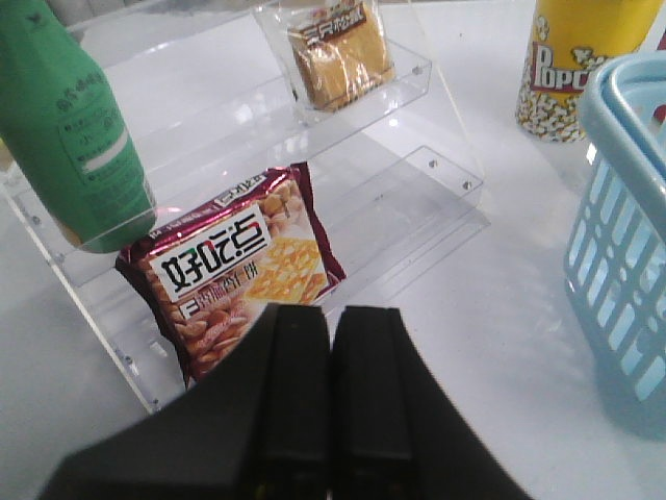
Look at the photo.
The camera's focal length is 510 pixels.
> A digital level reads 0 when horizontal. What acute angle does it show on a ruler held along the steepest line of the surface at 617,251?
~83°
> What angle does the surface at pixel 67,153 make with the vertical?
~1°
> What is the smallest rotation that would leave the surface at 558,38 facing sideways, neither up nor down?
~5°
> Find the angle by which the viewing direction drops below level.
~50°
